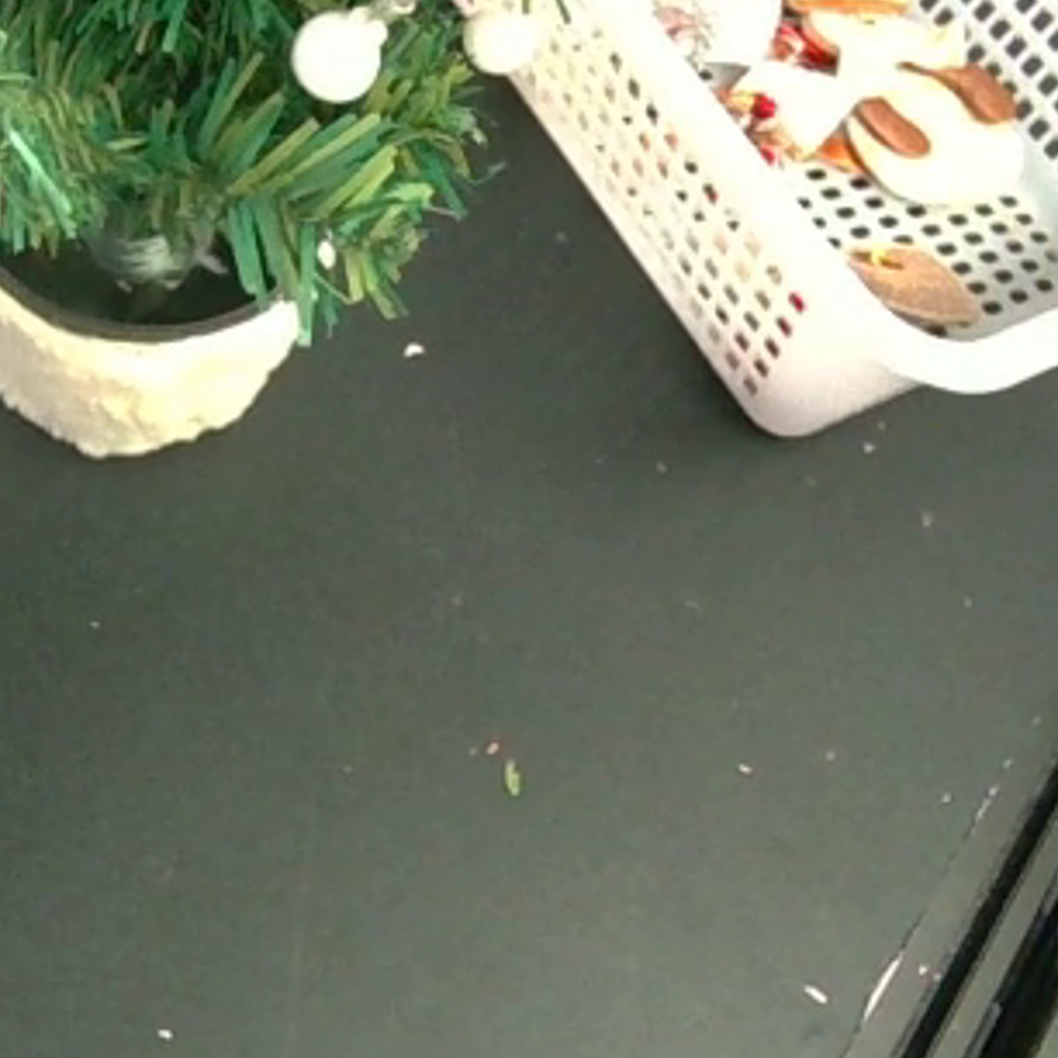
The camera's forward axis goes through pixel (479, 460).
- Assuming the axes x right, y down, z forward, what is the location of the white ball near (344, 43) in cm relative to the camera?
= (-2.4, -7.2, 23.4)
